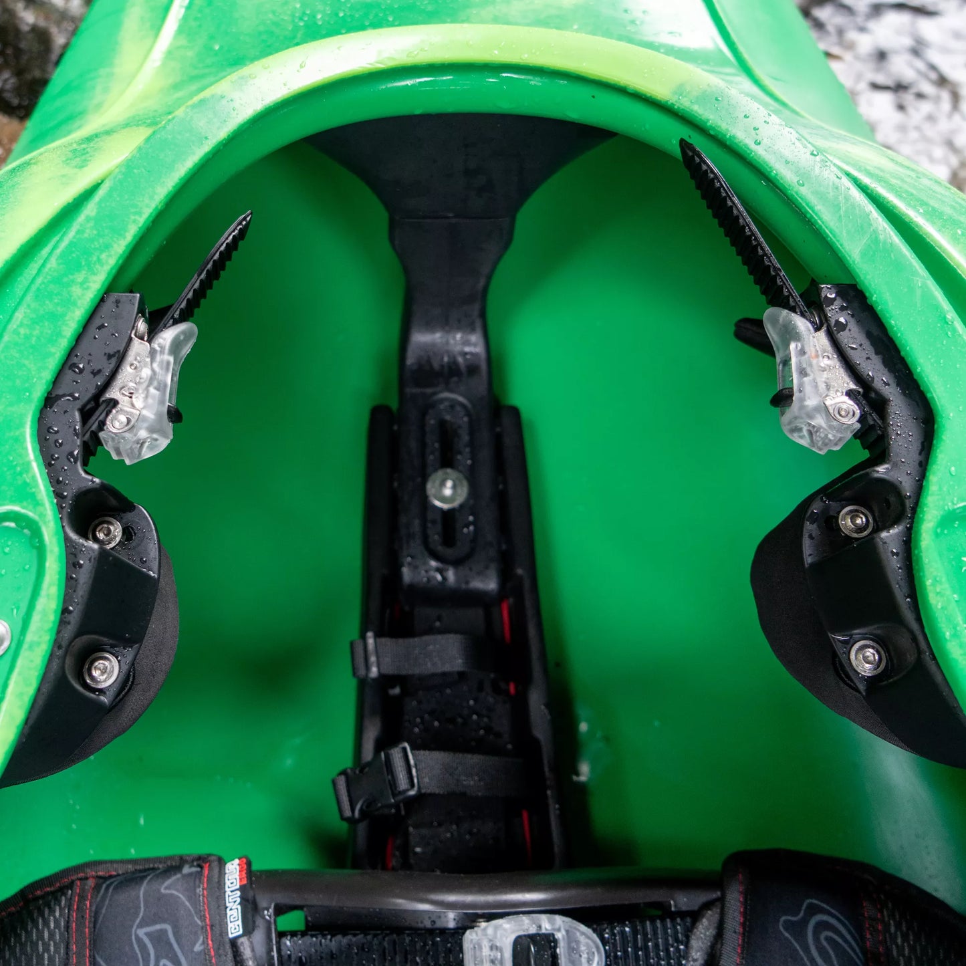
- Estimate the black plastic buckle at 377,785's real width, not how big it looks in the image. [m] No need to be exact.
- about 0.03 m
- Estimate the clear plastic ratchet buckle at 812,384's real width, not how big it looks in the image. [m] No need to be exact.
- about 0.03 m
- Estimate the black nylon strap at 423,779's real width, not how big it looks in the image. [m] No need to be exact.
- about 0.03 m
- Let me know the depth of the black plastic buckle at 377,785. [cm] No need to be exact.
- about 88 cm
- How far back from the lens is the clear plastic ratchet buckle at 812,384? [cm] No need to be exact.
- about 68 cm
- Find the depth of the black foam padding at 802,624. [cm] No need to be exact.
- about 71 cm
